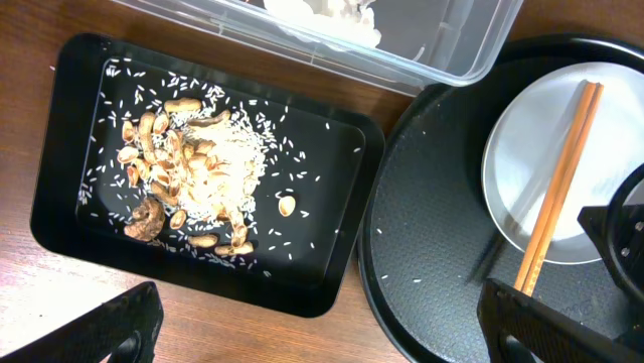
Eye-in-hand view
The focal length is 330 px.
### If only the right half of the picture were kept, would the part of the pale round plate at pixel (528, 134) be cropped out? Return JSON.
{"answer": "no"}

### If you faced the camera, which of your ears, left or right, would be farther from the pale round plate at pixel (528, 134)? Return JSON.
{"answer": "right"}

